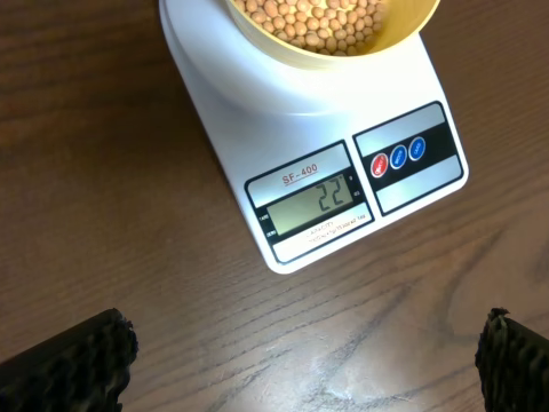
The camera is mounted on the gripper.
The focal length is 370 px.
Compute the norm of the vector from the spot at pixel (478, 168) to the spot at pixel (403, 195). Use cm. 7.4 centimetres
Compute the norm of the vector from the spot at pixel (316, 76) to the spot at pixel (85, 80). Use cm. 13.7 centimetres
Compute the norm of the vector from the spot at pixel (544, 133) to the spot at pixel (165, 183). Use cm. 28.3 centimetres
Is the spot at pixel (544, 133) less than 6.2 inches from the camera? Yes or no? No
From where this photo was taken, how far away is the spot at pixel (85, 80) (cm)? 23.1 centimetres
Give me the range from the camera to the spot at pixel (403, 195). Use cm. 23.6 centimetres
